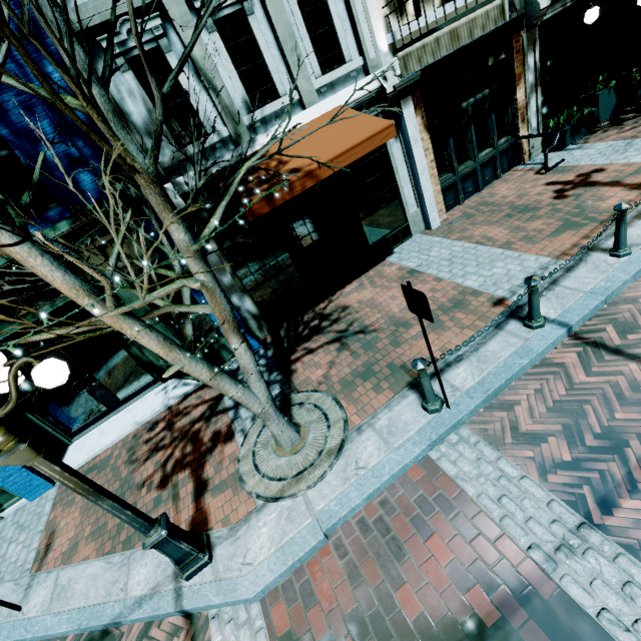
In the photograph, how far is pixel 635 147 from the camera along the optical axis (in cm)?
742

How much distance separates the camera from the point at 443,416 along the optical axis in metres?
4.20

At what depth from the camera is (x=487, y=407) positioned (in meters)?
4.21

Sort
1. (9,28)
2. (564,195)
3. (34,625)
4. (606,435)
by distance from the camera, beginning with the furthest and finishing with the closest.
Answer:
1. (564,195)
2. (34,625)
3. (606,435)
4. (9,28)

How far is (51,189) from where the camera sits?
5.20 meters

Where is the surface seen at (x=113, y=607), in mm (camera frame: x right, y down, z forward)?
(-2604, 3613, 4035)

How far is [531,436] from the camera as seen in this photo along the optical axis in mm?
3719

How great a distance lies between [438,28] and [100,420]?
10864mm

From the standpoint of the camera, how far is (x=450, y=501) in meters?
3.54

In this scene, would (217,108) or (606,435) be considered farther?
(217,108)

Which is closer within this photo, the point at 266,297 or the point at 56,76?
the point at 56,76

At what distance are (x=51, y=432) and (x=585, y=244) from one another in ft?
37.6

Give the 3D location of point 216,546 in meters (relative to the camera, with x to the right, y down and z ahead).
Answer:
(-1.33, 2.90, 4.11)

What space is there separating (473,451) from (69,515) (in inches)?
271

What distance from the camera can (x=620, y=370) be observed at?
388cm

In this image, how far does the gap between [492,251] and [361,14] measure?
531cm

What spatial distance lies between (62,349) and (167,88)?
21.1 feet

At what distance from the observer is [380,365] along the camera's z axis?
543 centimetres

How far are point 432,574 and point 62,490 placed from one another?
7106 millimetres

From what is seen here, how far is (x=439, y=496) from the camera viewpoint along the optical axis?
362 centimetres

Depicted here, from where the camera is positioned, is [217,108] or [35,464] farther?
[217,108]

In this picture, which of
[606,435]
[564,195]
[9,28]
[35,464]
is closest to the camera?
[9,28]

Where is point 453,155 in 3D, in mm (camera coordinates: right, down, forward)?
(3426, -4253, 8273)
